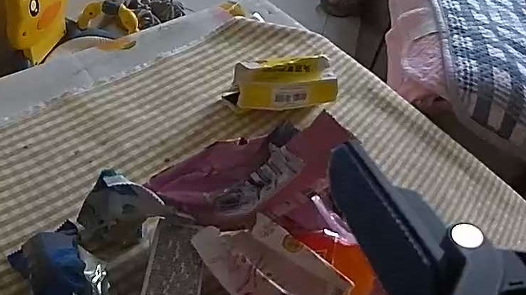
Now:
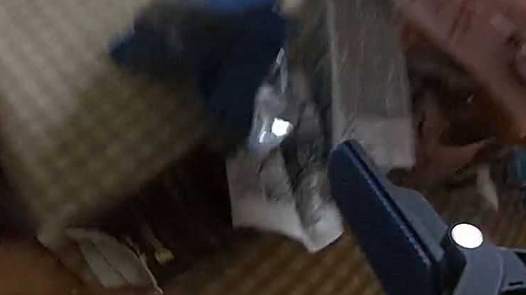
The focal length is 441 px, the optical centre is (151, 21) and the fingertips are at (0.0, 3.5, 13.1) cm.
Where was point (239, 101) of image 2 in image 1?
out of view
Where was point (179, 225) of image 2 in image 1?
out of view
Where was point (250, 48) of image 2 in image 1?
[59, 288]
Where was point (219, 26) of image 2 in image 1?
[47, 270]
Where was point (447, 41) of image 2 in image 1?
[235, 292]
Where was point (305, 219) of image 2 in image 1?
out of view
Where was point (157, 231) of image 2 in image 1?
out of view
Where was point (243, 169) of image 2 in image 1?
out of view
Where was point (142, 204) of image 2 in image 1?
out of view
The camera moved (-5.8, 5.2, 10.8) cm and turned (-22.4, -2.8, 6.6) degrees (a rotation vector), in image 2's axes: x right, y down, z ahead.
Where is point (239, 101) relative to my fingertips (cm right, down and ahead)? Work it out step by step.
In image 1: out of view, so can't triangulate
Depth by eye ~ 13.7 cm
Right of the camera = (x - centre x) * depth / focal length = (239 - 151) * 13.7 / 441 = 2.7 cm
Down from the camera = (y - centre y) * depth / focal length = (101 - 21) * 13.7 / 441 = 2.5 cm
Offset = (right, down, depth) - fingertips = (2.7, 2.5, 13.7) - (0.0, 3.5, 13.1) = (2.7, -1.0, 0.6) cm
Between the fingers? maybe
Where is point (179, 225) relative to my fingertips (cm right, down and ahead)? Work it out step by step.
In image 1: out of view, so can't triangulate
Depth by eye ~ 17.3 cm
Right of the camera ~ 1.2 cm
Down from the camera ~ 8.7 cm
Offset = (right, down, depth) - fingertips = (1.2, 8.7, 17.3) - (0.0, 3.5, 13.1) = (1.2, 5.2, 4.2) cm
Between the fingers? no
